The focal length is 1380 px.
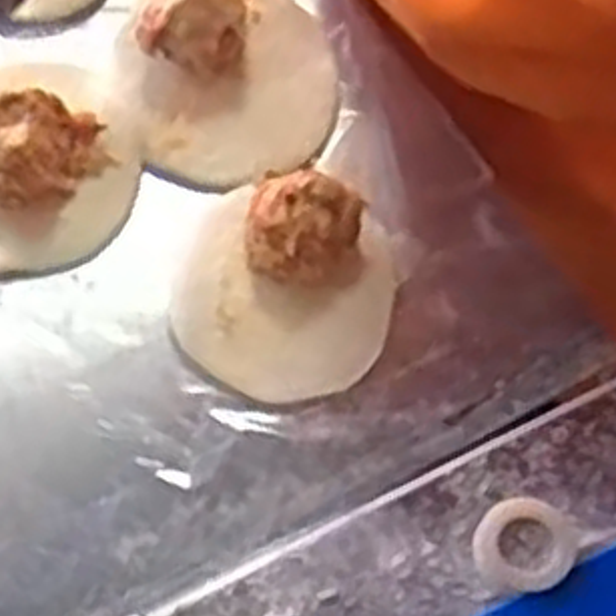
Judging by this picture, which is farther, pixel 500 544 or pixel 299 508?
pixel 299 508

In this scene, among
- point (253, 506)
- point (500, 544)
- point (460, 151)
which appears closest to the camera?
point (500, 544)

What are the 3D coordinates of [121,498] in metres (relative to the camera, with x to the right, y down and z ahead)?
(-0.065, 0.067, 0.479)

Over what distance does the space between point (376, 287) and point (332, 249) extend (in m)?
0.027

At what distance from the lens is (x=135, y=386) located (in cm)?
50.1

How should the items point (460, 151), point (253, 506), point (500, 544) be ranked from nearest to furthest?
point (500, 544) < point (253, 506) < point (460, 151)

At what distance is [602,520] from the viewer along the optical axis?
0.453m

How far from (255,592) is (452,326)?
0.451 feet

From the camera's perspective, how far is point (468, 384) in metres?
0.509

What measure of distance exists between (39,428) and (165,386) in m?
0.048

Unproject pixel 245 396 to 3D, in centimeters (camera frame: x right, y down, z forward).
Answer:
(-2.2, 3.2, 50.1)

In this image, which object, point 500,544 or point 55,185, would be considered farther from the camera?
point 55,185

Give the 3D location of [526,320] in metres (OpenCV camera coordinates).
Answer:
(0.081, 0.005, 0.526)

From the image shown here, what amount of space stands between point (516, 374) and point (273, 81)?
15.0cm

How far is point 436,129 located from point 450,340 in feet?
0.304

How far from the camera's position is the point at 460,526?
1.474 feet

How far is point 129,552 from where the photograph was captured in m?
0.471

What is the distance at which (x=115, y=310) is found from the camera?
0.516 m

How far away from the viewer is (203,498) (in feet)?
1.577

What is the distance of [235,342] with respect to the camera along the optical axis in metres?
0.504

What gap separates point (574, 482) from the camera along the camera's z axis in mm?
459

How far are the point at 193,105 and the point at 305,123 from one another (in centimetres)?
4.5
